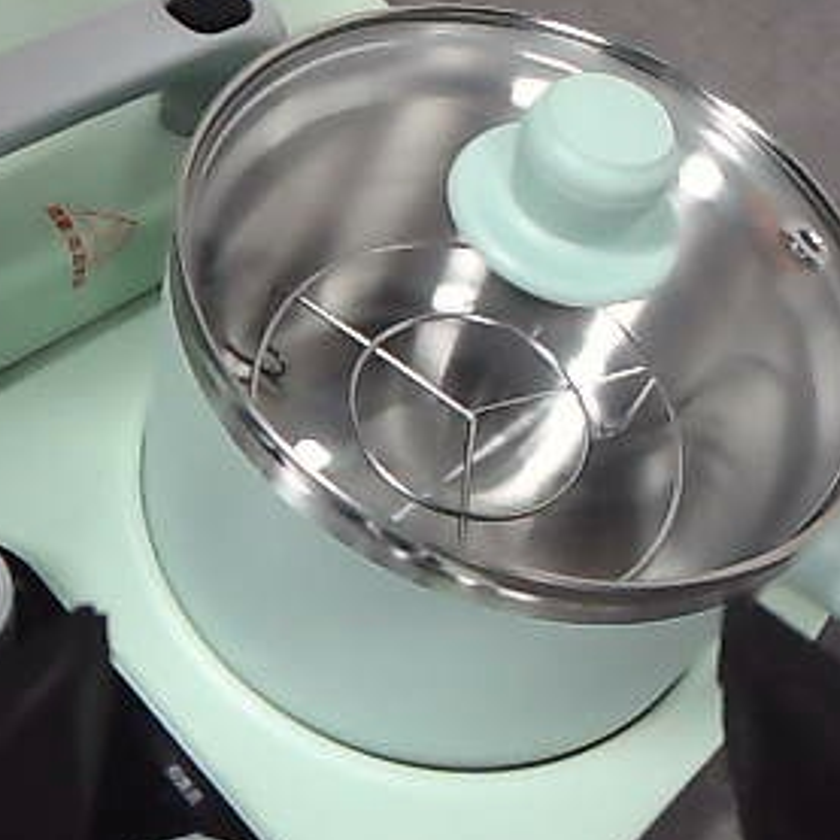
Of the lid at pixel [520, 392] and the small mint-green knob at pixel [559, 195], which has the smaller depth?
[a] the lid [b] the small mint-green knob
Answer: b
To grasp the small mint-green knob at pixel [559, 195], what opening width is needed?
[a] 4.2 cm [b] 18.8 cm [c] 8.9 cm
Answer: a
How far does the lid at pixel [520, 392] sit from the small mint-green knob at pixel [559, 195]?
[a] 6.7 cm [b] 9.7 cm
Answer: b
